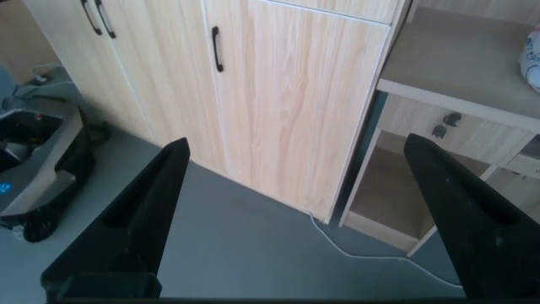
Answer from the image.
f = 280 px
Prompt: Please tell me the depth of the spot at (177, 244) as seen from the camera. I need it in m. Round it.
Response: 1.07 m

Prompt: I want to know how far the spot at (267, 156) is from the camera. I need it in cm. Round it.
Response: 95 cm

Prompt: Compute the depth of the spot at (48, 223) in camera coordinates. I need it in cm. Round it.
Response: 107 cm

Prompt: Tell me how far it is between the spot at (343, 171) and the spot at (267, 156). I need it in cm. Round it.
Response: 26 cm

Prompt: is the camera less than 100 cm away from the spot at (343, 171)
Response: Yes

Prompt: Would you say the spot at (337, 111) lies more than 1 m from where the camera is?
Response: No

